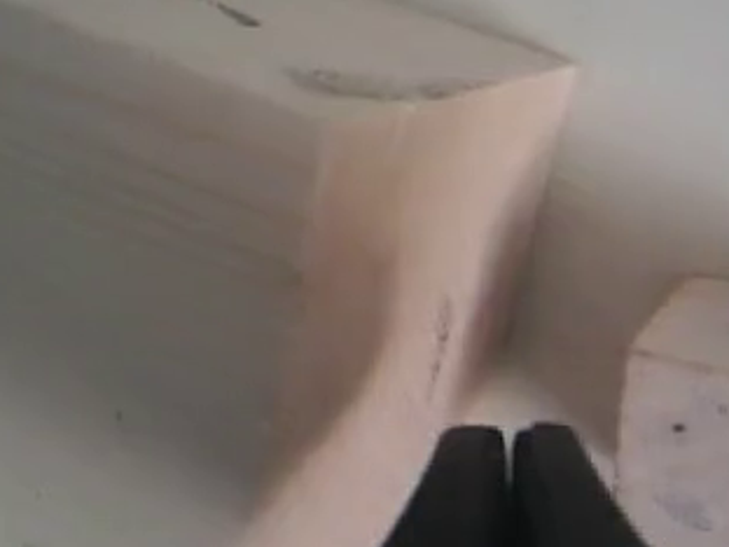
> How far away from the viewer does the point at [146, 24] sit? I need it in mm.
It's 142 millimeters away.
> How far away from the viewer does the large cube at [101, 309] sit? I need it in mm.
It's 135 millimeters away.
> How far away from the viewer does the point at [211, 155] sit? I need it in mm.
It's 125 millimeters away.
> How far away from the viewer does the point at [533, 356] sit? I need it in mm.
It's 202 millimeters away.
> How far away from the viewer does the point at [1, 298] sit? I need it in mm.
It's 142 millimeters away.
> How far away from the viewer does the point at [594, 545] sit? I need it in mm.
It's 91 millimeters away.
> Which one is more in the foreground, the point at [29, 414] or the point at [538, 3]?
It's the point at [29, 414].
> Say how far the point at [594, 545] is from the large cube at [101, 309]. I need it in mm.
Approximately 67 millimeters.
